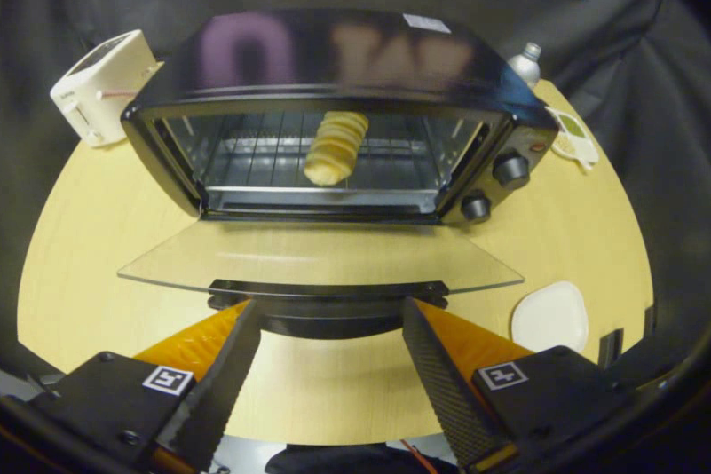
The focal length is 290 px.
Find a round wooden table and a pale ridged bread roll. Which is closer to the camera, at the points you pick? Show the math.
Round wooden table: at (115, 223), depth ≈ 31.5 cm
Pale ridged bread roll: at (335, 147), depth ≈ 27.1 cm
Depths: 27.1 < 31.5
Answer: pale ridged bread roll
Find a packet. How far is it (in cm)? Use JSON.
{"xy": [573, 138], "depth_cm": 44.9}
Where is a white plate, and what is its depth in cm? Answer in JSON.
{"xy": [550, 317], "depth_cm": 26.2}
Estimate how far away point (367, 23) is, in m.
0.250
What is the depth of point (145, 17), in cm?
49.1
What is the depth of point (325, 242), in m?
0.326
